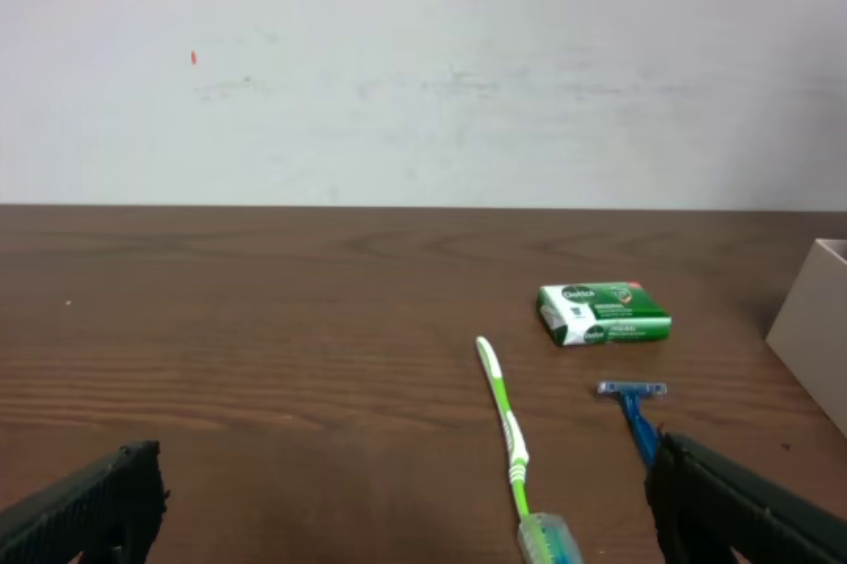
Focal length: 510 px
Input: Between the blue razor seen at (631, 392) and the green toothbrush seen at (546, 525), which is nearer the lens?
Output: The green toothbrush
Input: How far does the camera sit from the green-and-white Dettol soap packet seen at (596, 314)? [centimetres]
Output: 38.3 centimetres
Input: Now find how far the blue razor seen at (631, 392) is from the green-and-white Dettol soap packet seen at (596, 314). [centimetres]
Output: 6.7 centimetres
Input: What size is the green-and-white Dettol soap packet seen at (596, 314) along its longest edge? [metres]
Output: 0.093 metres
